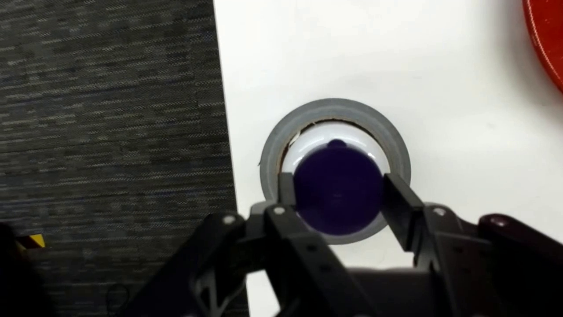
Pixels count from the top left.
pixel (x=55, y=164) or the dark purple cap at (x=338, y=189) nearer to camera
The dark purple cap at (x=338, y=189) is the nearer one.

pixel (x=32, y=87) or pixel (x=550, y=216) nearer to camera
Pixel (x=550, y=216) is the nearer one.

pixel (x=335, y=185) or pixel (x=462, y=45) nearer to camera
Pixel (x=335, y=185) is the nearer one.

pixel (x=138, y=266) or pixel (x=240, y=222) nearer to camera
Pixel (x=240, y=222) is the nearer one.

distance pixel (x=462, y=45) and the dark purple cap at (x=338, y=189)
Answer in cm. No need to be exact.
17 cm or so.

